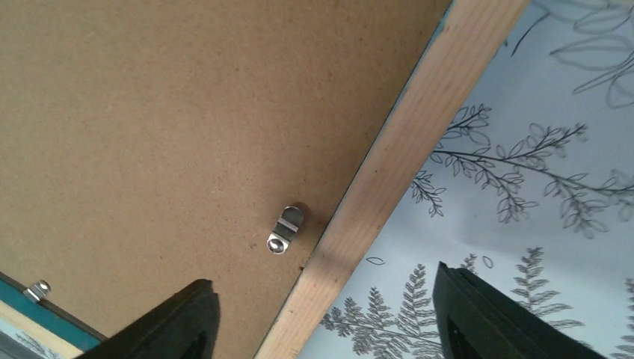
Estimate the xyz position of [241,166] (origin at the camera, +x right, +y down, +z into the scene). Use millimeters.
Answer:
(-27, -6, 115)

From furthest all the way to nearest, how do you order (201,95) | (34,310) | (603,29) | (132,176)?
(34,310)
(132,176)
(201,95)
(603,29)

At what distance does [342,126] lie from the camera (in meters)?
0.100

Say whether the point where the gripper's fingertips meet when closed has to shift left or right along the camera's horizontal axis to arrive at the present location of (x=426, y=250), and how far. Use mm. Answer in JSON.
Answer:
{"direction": "right", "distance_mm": 37}

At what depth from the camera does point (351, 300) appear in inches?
5.22

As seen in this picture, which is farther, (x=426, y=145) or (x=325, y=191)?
(x=325, y=191)

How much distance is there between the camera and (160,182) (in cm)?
12.7

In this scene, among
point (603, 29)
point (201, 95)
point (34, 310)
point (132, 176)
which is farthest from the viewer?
point (34, 310)

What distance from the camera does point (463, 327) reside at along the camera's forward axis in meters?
0.075

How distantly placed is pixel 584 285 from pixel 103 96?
0.183m

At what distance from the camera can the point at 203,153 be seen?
0.385ft

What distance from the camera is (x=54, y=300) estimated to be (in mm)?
177

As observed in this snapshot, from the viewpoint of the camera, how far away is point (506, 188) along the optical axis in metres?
0.101

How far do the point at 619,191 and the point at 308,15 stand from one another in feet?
0.341

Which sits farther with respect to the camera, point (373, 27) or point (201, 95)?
point (201, 95)

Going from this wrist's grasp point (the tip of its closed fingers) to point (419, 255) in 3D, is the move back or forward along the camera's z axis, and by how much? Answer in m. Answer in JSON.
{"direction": "forward", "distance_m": 0.022}

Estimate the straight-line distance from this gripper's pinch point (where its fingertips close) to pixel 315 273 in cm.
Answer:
1.4

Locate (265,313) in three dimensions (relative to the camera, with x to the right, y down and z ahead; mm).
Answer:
(-23, 56, 137)

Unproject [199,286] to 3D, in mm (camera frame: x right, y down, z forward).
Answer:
(-30, 26, 81)

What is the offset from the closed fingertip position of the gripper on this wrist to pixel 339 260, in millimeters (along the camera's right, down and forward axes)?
(5, -9, 9)

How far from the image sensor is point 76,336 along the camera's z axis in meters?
0.175

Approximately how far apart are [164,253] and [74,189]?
0.165ft

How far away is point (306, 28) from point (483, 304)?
8.5cm

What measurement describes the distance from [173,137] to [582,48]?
0.129 meters

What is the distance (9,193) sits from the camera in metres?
0.156

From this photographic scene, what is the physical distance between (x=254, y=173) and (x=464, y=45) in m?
0.075

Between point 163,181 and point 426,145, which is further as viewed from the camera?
point 163,181
